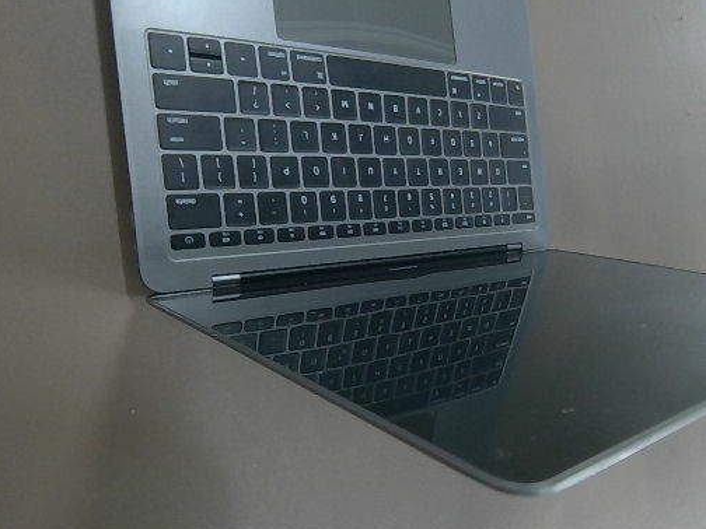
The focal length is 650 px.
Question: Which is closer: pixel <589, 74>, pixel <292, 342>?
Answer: pixel <292, 342>

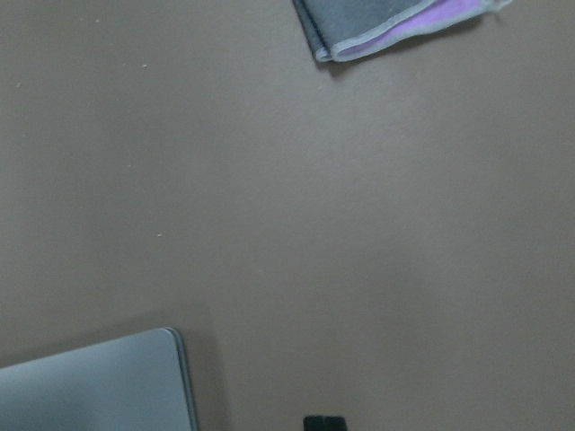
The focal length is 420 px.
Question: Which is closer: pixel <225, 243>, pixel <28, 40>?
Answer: pixel <225, 243>

